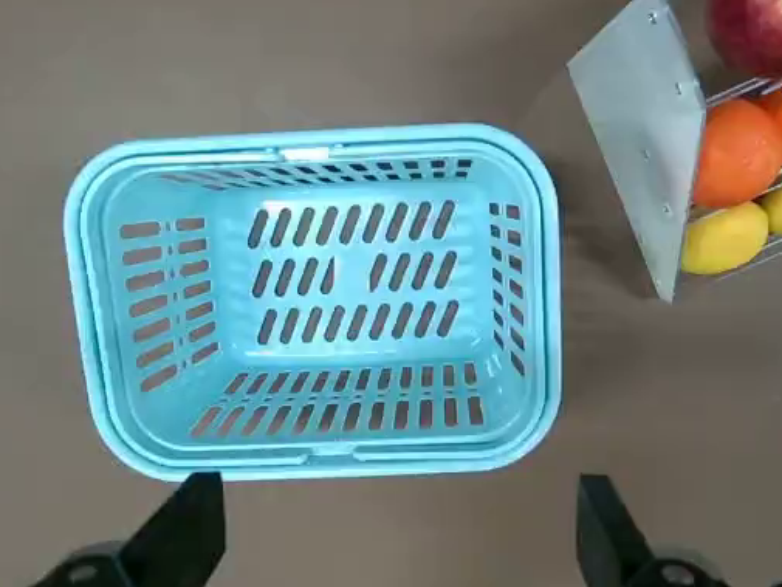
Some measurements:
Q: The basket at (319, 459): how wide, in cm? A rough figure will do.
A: 32
